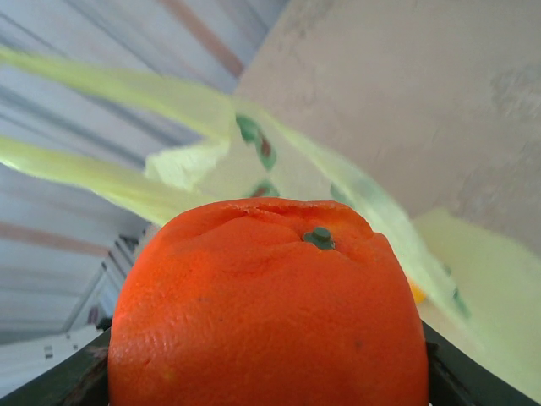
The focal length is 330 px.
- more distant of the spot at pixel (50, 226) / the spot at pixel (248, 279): The spot at pixel (50, 226)
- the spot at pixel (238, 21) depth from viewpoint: 73.1 cm
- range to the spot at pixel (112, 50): 59.5 cm
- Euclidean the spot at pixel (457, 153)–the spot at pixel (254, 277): 44.5 cm
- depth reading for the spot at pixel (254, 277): 6.3 cm
